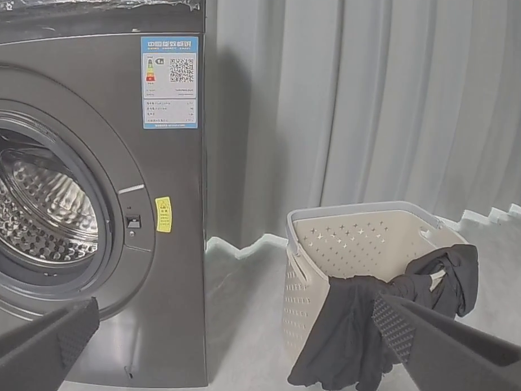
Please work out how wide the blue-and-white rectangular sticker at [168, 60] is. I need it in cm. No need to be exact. 7
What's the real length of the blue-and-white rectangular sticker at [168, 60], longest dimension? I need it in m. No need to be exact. 0.11
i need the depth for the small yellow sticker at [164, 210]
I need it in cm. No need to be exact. 39
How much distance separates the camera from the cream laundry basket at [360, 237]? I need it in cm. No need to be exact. 72
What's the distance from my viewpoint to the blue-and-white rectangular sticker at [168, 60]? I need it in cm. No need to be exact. 33
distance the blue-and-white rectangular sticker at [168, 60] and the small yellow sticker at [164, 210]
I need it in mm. 197
